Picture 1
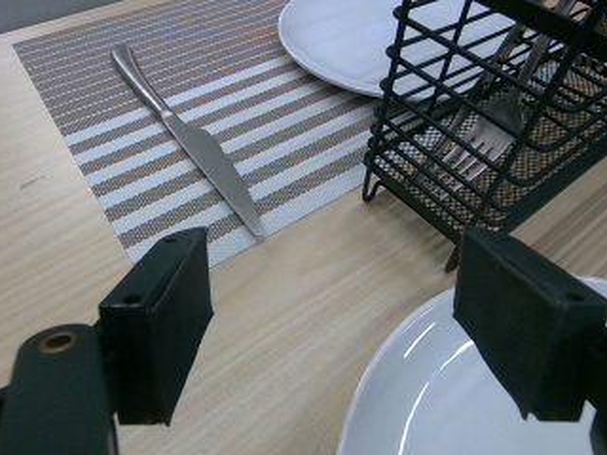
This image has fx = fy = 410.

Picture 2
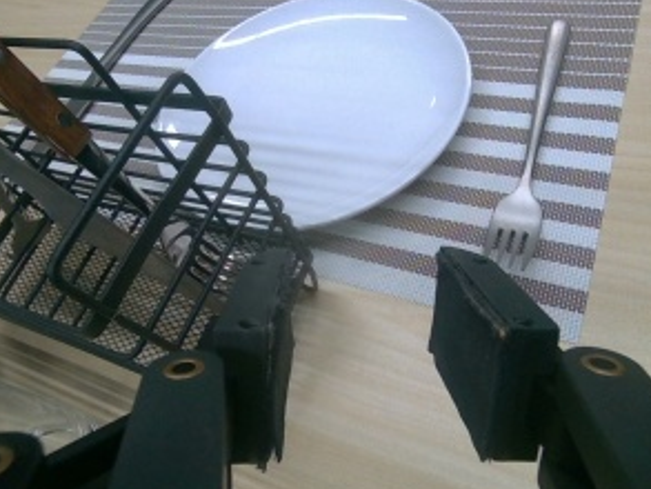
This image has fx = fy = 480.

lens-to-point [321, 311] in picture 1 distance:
20.3 centimeters
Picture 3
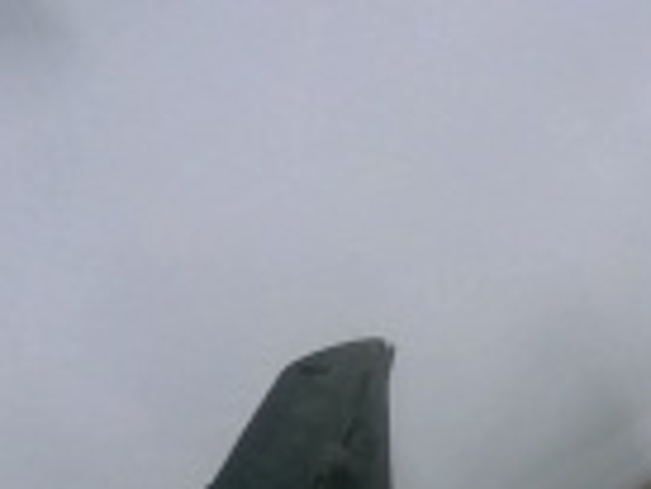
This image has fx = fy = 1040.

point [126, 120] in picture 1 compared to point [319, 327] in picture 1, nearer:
point [319, 327] in picture 1
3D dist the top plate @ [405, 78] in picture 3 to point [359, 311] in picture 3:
4.2 centimeters
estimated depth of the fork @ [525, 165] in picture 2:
25.3 centimeters
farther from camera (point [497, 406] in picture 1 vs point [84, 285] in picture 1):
point [84, 285] in picture 1
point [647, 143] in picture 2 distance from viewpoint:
24.8 centimeters
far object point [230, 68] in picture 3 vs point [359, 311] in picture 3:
point [230, 68] in picture 3
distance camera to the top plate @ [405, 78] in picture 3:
17.4 centimeters
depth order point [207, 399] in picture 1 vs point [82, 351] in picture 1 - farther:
point [207, 399] in picture 1
